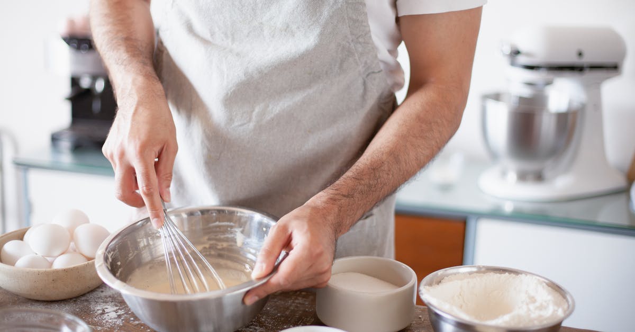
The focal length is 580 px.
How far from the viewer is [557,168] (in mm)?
1600

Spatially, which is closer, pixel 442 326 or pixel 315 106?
pixel 442 326

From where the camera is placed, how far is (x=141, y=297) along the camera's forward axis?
59 cm

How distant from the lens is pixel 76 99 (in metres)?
1.90

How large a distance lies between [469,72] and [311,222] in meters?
0.40

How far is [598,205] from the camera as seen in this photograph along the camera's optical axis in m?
1.54

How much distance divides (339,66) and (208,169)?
26cm

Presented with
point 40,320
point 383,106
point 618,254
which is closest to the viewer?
point 40,320

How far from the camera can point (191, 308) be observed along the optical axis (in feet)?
1.94

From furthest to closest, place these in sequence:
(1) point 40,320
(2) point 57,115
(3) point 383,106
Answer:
(2) point 57,115 > (3) point 383,106 > (1) point 40,320

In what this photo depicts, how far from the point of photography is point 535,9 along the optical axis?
1760mm

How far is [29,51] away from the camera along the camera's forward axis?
7.34ft

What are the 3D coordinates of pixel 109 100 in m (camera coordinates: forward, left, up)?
(1.88, 0.67, 0.21)

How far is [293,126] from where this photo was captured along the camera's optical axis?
2.87 feet

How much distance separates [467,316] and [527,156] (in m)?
1.02

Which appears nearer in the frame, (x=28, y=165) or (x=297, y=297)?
(x=297, y=297)

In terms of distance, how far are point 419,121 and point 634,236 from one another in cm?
88

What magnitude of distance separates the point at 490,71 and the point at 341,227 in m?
1.29

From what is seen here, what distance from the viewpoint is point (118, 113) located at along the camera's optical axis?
0.82 meters

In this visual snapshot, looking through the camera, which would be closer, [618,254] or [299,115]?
[299,115]

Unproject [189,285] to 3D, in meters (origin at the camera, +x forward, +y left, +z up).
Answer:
(0.77, 0.17, -0.16)

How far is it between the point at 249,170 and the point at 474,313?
41 centimetres

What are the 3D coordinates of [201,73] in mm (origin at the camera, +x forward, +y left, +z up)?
(887, 177, 140)
